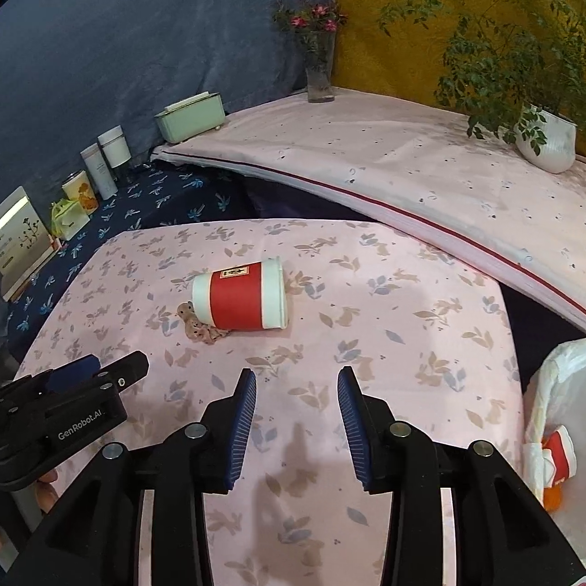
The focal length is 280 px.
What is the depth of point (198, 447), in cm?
7.2
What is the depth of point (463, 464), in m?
0.07
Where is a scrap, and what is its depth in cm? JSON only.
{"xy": [199, 329], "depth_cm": 26.9}
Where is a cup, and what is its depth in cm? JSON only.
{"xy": [242, 297], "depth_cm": 24.9}
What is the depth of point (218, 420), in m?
0.09
